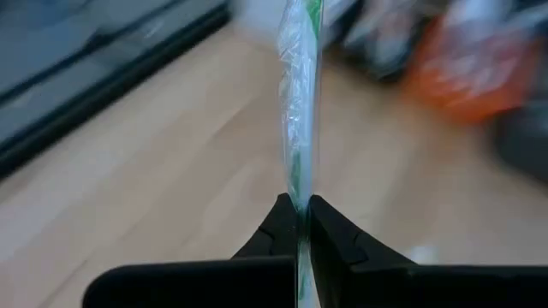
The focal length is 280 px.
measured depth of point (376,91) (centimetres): 35.6
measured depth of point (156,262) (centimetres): 22.9
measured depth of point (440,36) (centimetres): 35.6
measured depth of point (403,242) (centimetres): 26.4
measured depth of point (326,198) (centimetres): 27.6
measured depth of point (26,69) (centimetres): 31.9
